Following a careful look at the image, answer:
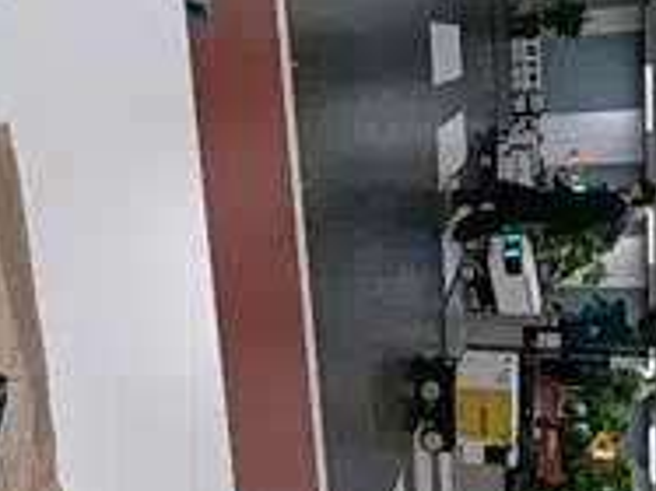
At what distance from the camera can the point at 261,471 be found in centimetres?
289.8

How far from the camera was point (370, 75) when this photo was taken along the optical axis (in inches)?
175.09

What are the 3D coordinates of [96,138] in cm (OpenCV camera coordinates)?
(-12.5, -5.8, 40.5)

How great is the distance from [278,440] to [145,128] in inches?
108.24

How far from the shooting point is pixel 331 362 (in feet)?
12.156

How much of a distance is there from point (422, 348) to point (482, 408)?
2.275 ft

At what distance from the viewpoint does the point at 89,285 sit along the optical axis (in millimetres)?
403

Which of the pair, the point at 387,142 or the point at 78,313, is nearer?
the point at 78,313

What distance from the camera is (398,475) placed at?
5018mm

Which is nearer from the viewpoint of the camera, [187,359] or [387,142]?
[187,359]

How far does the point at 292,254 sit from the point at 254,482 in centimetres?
89.9

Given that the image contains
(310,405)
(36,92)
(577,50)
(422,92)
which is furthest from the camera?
(577,50)

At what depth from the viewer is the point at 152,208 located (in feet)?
1.512

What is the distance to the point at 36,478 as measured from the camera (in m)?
0.353

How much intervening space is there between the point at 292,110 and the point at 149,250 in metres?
2.768

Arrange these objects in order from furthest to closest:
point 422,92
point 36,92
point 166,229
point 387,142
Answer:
point 422,92 > point 387,142 > point 166,229 > point 36,92

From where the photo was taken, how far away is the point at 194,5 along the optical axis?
2.045 m

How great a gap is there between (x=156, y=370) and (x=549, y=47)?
1254.7cm

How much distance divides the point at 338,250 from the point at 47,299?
11.257 ft

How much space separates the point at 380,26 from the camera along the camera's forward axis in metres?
4.718

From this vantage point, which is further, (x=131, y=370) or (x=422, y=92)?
(x=422, y=92)

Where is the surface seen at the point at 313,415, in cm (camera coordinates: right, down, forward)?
(-6.4, 74.7, 344.8)

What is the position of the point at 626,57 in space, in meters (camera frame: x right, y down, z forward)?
(4.622, -2.916, 11.629)
